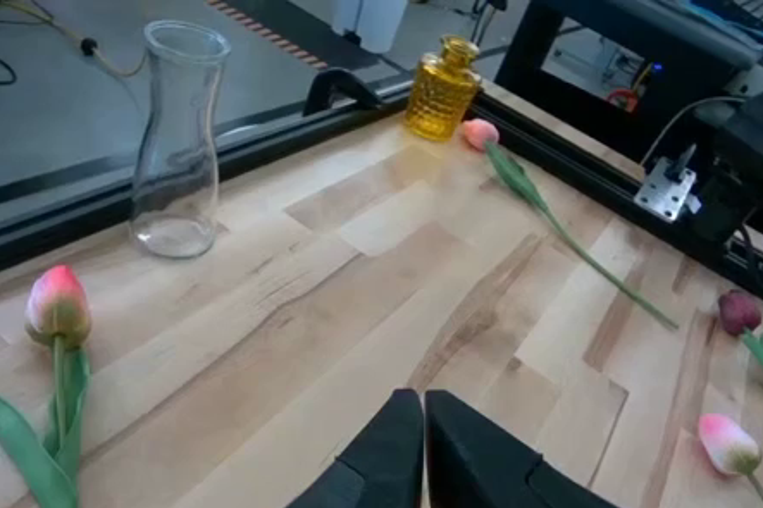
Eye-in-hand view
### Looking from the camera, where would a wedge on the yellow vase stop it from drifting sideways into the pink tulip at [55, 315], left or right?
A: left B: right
A

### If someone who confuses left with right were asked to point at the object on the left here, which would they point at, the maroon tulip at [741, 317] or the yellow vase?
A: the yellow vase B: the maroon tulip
B

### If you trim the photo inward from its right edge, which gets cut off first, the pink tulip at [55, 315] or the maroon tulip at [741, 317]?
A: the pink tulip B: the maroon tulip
B

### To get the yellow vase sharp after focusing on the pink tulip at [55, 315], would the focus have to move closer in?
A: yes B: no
B

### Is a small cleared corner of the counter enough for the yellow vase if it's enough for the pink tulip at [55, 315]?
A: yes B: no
B

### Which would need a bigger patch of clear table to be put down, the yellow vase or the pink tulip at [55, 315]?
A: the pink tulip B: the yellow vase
B

